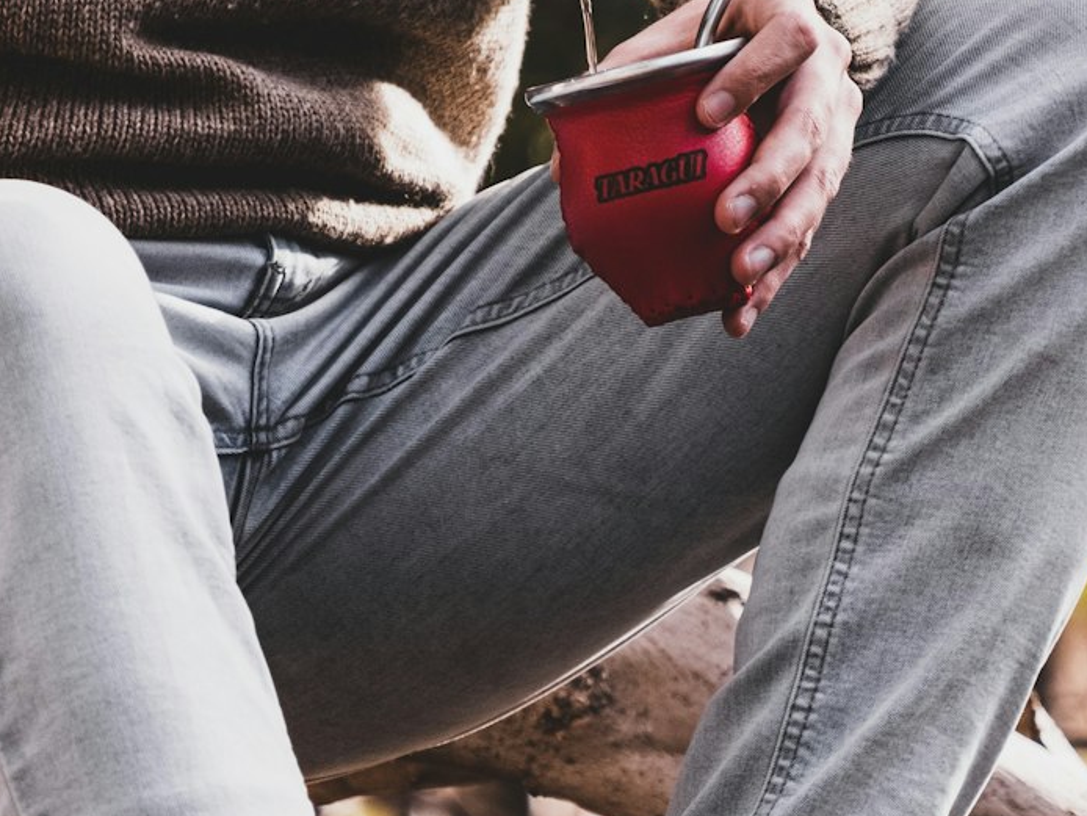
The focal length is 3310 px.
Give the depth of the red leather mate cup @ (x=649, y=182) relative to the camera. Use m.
Around 1.322 m.
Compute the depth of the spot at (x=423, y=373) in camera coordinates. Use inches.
Around 58.7 in.
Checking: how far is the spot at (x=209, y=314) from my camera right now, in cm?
Around 146.7 cm.
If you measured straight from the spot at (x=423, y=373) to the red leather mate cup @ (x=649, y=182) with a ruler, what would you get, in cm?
Around 20.9 cm.
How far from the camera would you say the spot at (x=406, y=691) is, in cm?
Around 153.8 cm.
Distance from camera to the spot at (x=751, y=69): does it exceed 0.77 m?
Yep.
